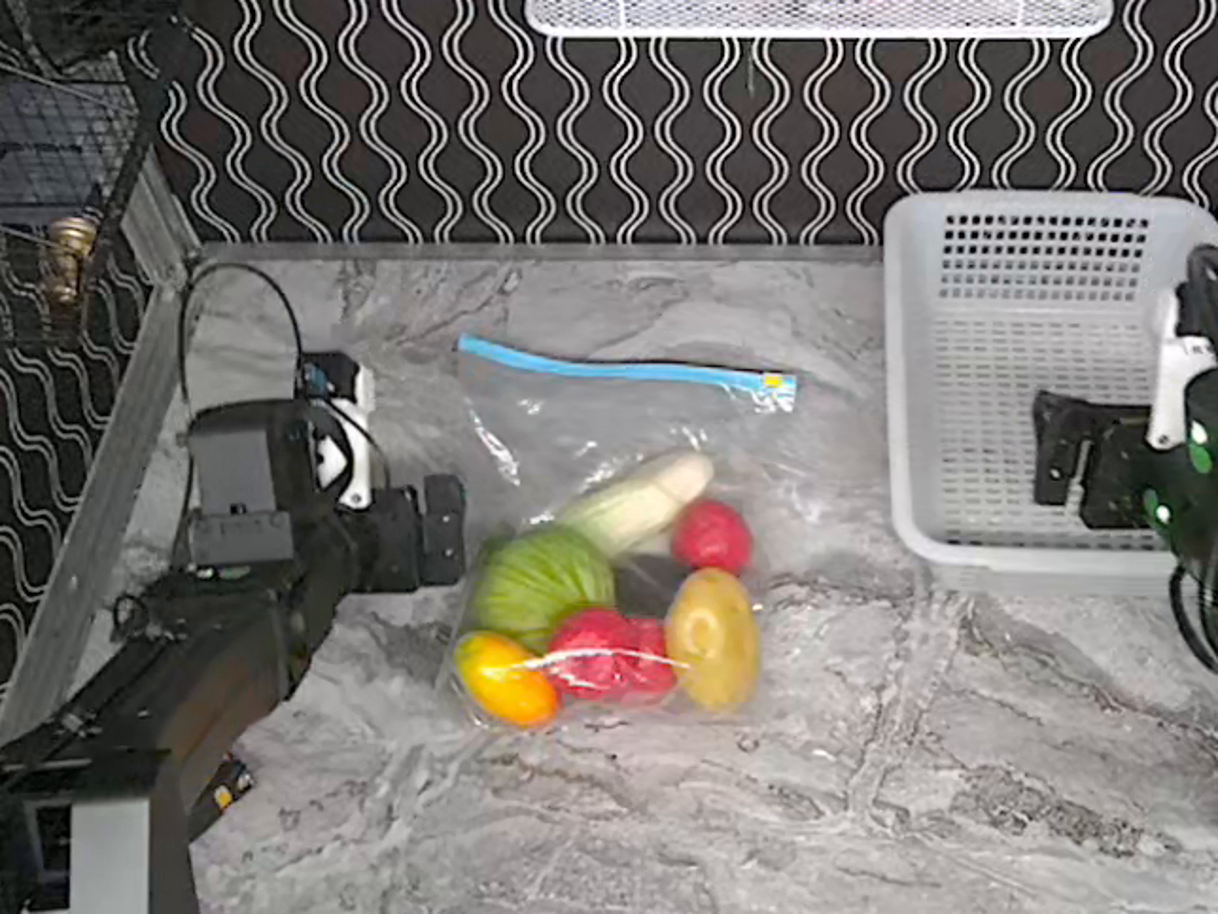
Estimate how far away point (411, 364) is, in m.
1.156
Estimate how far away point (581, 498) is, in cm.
104.7
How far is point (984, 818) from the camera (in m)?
0.916
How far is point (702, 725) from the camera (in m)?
0.953
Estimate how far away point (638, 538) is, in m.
1.023
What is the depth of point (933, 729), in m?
0.954
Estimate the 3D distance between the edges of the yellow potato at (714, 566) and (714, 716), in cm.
9.6
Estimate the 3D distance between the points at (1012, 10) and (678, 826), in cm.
57.4
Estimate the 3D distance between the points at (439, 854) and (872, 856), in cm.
27.6
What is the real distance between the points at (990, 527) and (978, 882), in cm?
26.7
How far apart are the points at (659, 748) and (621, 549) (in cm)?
15.0
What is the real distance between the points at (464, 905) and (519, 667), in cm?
15.4
